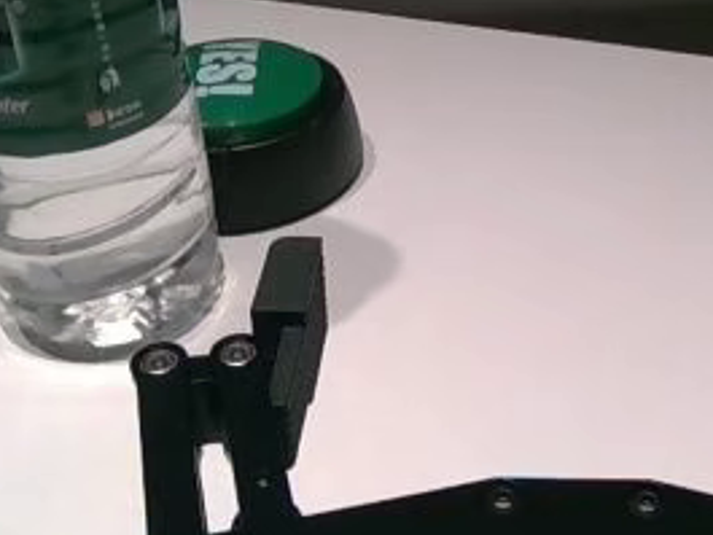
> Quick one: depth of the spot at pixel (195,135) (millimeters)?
279
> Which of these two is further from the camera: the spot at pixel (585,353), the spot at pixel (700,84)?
spot at pixel (700,84)
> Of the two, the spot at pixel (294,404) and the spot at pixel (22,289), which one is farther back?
spot at pixel (22,289)
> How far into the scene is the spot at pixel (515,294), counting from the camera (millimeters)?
305
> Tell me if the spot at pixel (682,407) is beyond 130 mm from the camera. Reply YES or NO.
YES.
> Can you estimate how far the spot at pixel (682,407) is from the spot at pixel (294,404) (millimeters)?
143
